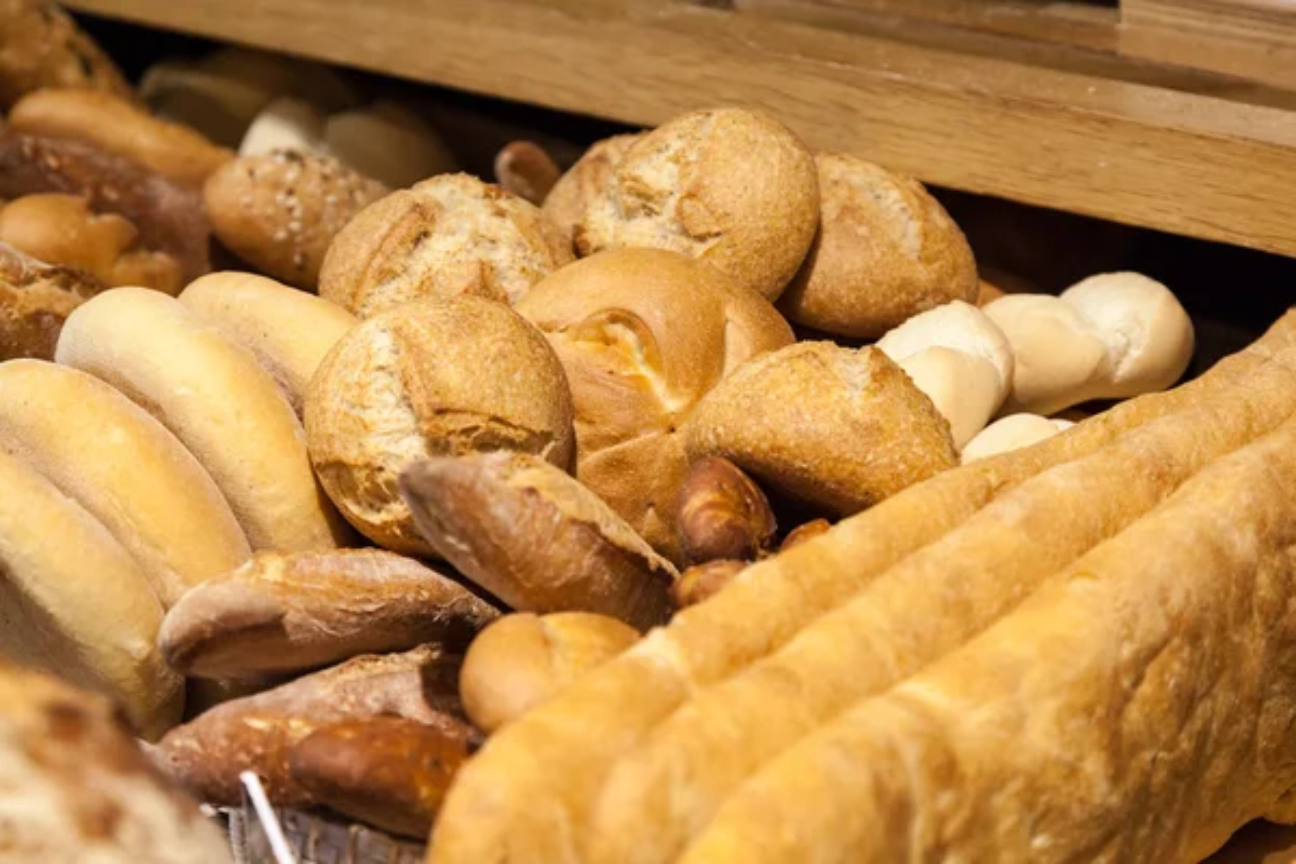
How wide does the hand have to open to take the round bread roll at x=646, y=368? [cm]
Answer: Close to 10.8 cm.
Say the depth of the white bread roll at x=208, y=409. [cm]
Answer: I'd estimate 90.9 cm.
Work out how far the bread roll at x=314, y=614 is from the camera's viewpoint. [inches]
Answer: Looks like 33.4 in.
